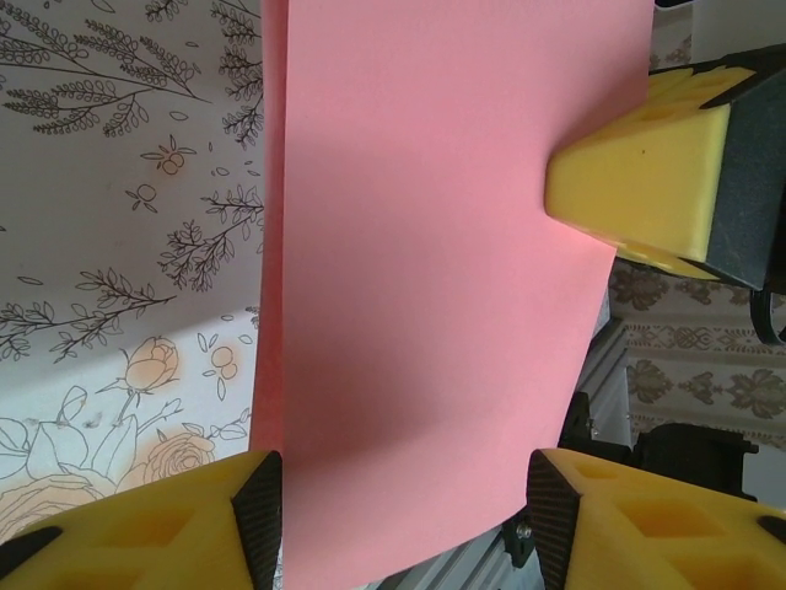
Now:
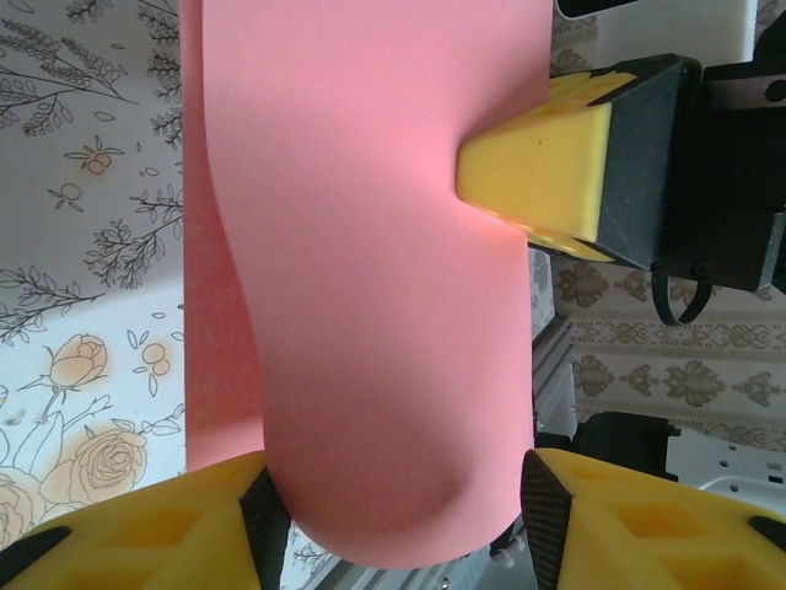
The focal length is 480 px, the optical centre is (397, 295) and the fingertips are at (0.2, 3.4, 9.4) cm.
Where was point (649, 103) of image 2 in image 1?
[772, 103]
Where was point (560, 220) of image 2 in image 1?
[664, 238]
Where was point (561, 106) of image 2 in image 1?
[665, 109]
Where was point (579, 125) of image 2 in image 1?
[691, 132]
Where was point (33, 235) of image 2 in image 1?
[111, 237]
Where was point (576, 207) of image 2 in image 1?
[685, 223]
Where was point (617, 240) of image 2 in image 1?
[728, 258]
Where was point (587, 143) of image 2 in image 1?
[700, 151]
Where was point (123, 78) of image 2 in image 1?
[196, 76]
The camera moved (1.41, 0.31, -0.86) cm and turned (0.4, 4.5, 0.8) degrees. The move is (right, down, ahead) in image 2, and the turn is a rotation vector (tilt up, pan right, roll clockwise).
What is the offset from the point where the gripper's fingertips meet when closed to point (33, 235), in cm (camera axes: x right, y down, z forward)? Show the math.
In image 1: (111, 237)
Lens distortion: small
With the camera's turn undone = (111, 237) rotated by (-0.4, -4.5, -0.8) degrees = (57, 242)
Disparity in x = 57 - 33 = 24 px
Pixels from centre = 57 - 397 = -340 px
Depth = (focal length * move right - pixels from centre * move ahead) / disparity = (480 * 1.41 - (-340) * (-0.86)) / 24 = (676.8 - 292.4) / 24 = 384.4 / 24 = 16.0 cm
Right of the camera: about -12.3 cm
Down from the camera: about -2.0 cm
Offset = (right, down, depth) - fingertips = (-12.3, -2.0, 16.0) - (0.2, 3.4, 9.4) = (-12.5, -5.4, 6.6) cm
Between the fingers? no
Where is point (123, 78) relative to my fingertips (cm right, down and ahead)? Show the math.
In image 1: (196, 76)
Lens distortion: small
With the camera's turn undone = (196, 76) rotated by (-0.4, -4.5, -0.8) degrees = (148, 75)
Disparity in x = 148 - 123 = 25 px
Pixels from centre = 148 - 397 = -249 px
Depth = (focal length * move right - pixels from centre * move ahead) / disparity = (480 * 1.41 - (-249) * (-0.86)) / 25 = (676.8 - 214.14) / 25 = 462.66 / 25 = 18.5 cm
Right of the camera: about -10.7 cm
Down from the camera: about -8.5 cm
Offset = (right, down, depth) - fingertips = (-10.7, -8.5, 18.5) - (0.2, 3.4, 9.4) = (-10.9, -11.9, 9.1) cm
Between the fingers? no
